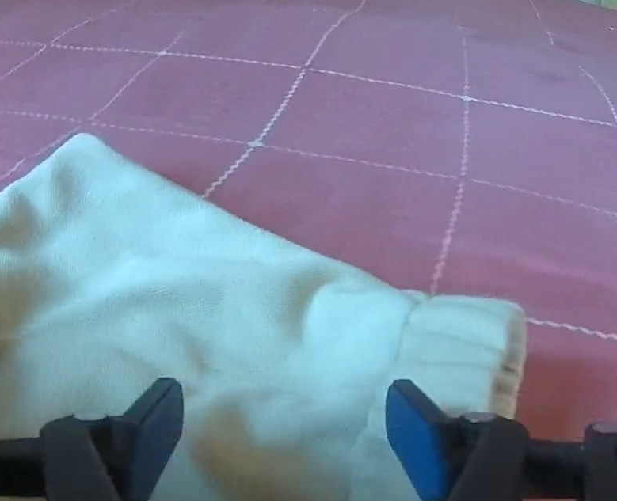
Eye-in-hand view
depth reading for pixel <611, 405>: 23.0 centimeters
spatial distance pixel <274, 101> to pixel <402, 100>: 11.0 centimeters
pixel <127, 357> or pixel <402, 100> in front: pixel <127, 357>
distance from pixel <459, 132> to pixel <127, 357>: 33.5 centimeters
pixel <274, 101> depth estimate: 47.9 centimeters
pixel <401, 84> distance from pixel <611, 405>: 36.7 centimeters
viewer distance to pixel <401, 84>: 52.1 centimeters
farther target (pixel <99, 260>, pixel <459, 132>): pixel <459, 132>
